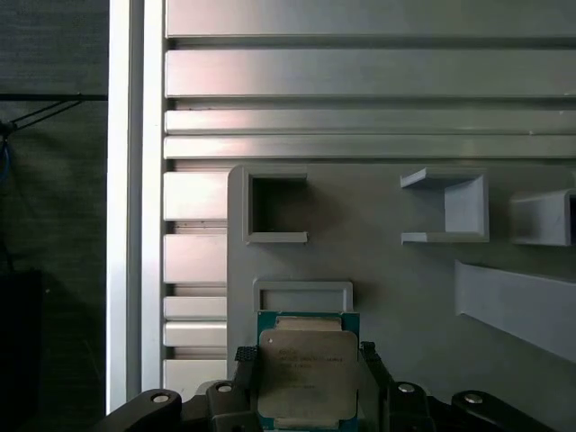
Question: What distance is the cpu at pixel x=305, y=371 from the camera at (cm)?
Answer: The camera is separated from the cpu at pixel x=305, y=371 by 15.0 centimeters.

Question: Pixel x=409, y=361 is how far from the camera (cm)?
Answer: The depth of pixel x=409, y=361 is 21.8 centimeters.

Question: How much distance lies between the grey fixture plate at pixel x=378, y=270 and the cpu at pixel x=305, y=371, point to point (cm)?
Answer: The grey fixture plate at pixel x=378, y=270 and the cpu at pixel x=305, y=371 are 9.1 centimeters apart.

Question: The grey fixture plate at pixel x=378, y=270: less than 10 centimeters from camera?
Answer: no

Question: how far away is pixel x=481, y=157 from the camera in this shot
(in cm)
Answer: From the viewpoint of this photo, pixel x=481, y=157 is 22.8 centimeters away.

